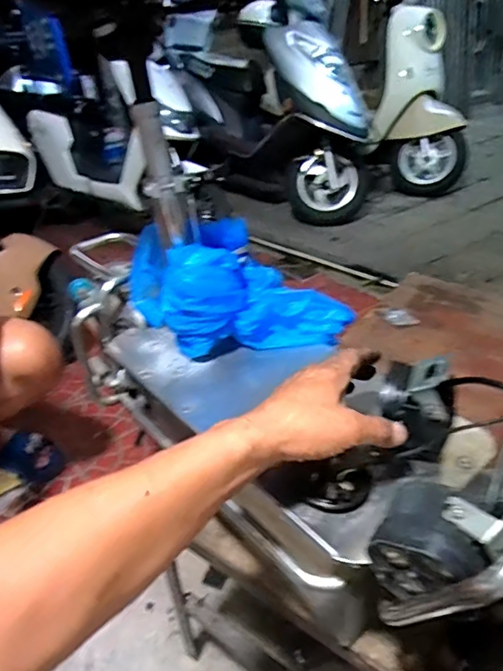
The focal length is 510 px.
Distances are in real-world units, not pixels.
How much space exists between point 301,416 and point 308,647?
1.996ft

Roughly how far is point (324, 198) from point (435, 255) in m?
0.611

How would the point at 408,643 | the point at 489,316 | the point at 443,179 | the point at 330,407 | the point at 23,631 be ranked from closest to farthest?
the point at 23,631
the point at 330,407
the point at 408,643
the point at 489,316
the point at 443,179

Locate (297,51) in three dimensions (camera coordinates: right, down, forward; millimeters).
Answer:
(202, -1256, 2245)

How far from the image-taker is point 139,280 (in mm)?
692

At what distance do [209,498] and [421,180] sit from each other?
8.902ft

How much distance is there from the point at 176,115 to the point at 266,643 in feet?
7.371

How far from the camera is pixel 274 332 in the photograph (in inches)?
26.11

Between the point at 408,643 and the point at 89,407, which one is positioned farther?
the point at 89,407

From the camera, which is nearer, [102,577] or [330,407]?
[102,577]

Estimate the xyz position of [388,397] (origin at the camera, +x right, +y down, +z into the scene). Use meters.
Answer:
(0.125, 0.056, 0.462)

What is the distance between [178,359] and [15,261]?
113.3 centimetres

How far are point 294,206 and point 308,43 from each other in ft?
2.372

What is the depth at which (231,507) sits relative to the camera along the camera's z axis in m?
0.506

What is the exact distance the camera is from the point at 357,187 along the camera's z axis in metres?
2.440

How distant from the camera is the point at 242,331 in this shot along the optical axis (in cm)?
63.6

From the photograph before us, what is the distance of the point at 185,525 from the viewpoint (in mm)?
362

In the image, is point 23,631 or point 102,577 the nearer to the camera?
point 23,631

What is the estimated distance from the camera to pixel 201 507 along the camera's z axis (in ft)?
1.210

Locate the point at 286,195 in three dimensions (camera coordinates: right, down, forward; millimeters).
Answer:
(180, -729, 2632)

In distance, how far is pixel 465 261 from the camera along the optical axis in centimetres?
213.8

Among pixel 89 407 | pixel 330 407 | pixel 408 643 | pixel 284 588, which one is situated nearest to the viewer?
pixel 330 407

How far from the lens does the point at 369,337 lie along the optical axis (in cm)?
96.1
